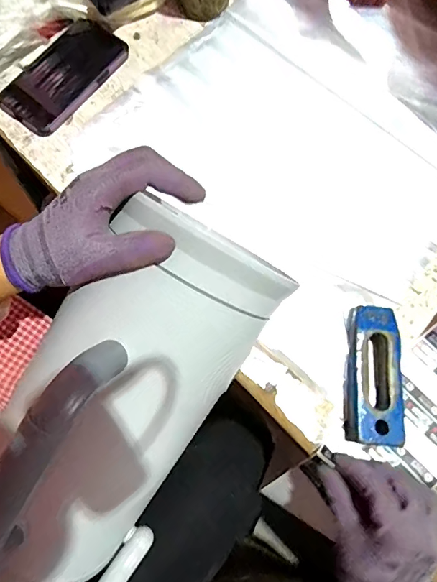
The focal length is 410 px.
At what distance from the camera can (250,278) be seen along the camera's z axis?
0.887ft

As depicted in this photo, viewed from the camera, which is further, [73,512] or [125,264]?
[73,512]

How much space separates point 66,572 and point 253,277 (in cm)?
28.7

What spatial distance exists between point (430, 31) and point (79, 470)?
64.7 cm

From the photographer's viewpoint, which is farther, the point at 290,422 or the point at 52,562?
the point at 290,422

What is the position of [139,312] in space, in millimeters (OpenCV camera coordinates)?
(-56, 15, 280)

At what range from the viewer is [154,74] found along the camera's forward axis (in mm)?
508

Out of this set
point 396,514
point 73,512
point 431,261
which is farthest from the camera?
point 431,261

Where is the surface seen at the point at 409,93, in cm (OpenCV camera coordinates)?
(22.7, -23.9, 50.4)

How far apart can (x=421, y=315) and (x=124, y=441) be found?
1.153ft

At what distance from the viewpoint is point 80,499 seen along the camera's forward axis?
0.308 metres

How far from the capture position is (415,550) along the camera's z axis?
1.114 ft

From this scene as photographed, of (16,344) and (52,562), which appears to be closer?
(52,562)

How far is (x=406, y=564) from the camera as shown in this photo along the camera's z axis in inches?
13.27

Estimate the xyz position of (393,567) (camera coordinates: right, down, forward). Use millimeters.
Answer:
(137, 220, 337)

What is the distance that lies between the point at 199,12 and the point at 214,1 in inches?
0.96

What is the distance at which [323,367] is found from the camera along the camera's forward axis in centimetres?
44.3

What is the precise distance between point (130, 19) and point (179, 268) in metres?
0.440

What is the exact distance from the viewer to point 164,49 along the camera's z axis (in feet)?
1.721

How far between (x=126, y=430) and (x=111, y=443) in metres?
0.016

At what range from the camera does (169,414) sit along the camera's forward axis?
1.003ft

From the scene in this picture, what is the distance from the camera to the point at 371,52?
1.662 ft

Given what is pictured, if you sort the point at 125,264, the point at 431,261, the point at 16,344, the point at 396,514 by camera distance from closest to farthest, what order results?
the point at 125,264 → the point at 396,514 → the point at 16,344 → the point at 431,261
